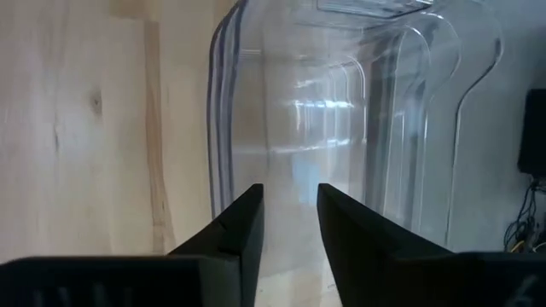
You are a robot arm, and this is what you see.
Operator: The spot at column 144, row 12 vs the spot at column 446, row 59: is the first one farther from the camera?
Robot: No.
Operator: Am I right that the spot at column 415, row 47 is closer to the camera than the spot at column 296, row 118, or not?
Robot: No.
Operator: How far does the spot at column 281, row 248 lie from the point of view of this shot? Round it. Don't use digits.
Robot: Thirty-one centimetres.
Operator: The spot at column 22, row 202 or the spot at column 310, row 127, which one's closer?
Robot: The spot at column 22, row 202.
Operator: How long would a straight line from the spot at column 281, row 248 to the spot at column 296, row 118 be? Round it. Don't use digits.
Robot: Fourteen centimetres.
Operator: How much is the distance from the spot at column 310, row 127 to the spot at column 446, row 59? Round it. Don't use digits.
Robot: Twenty-three centimetres.
